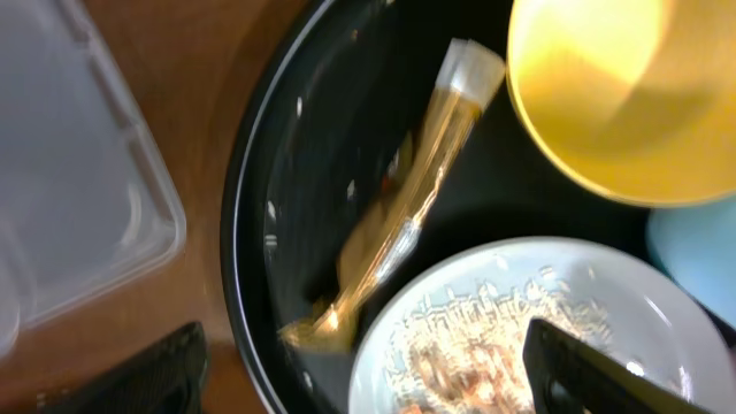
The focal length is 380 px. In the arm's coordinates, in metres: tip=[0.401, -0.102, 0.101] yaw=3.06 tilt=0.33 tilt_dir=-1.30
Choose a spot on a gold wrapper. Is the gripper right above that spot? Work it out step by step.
Gold wrapper: pixel (401, 219)
Where the gripper would land: (386, 260)
Gap right in the image ≈ 0.007 m
Gap up in the image ≈ 0.019 m
Image right, in the arm's axes = (cos(yaw), sin(yaw)) = (cos(3.06), sin(3.06)) = (-0.997, 0.082)
Image up, in the arm's axes = (-sin(yaw), cos(yaw)) = (-0.082, -0.997)
Move = gap right × image right + gap up × image up = 0.007 × (-0.997, 0.082) + 0.019 × (-0.082, -0.997) = (-0.009, -0.018) m
Target = tip + move = (0.401, -0.102) + (-0.009, -0.018) = (0.392, -0.120) m
Length of the move = √((-0.009)² + (-0.018)²) = 0.02012 m
Lined up (within 0.02 m)? 0.02012 ≥ 0.02, so no
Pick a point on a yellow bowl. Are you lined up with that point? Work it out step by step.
Yellow bowl: pixel (622, 93)
Where the gripper would land: (386, 260)
Gap right in the image ≈ 0.106 m
Gap up in the image ≈ 0.076 m
Image right, in the arm's axes = (cos(yaw), sin(yaw)) = (cos(3.06), sin(3.06)) = (-0.997, 0.082)
Image up, in the arm's axes = (-sin(yaw), cos(yaw)) = (-0.082, -0.997)
Move = gap right × image right + gap up × image up = 0.106 × (-0.997, 0.082) + 0.076 × (-0.082, -0.997) = (-0.112, -0.067) m
Target = tip + move = (0.401, -0.102) + (-0.112, -0.067) = (0.289, -0.169) m
Length of the move = √((-0.112)² + (-0.067)²) = 0.131 m
Lined up (within 0.02 m)? 0.131 ≥ 0.02, so no
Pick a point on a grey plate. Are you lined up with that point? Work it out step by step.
Grey plate: pixel (505, 311)
Where the gripper would land: (386, 260)
Gap right in the image ≈ 0.060 m
Gap up in the image ≈ -0.033 m
Image right, in the arm's axes = (cos(yaw), sin(yaw)) = (cos(3.06), sin(3.06)) = (-0.997, 0.082)
Image up, in the arm's axes = (-sin(yaw), cos(yaw)) = (-0.082, -0.997)
Move = gap right × image right + gap up × image up = 0.060 × (-0.997, 0.082) + (-0.033) × (-0.082, -0.997) = (-0.057, 0.038) m
Target = tip + move = (0.401, -0.102) + (-0.057, 0.038) = (0.344, -0.064) m
Length of the move = √((-0.057)² + 0.038²) = 0.069 m
Lined up (within 0.02 m)? 0.069 ≥ 0.02, so no
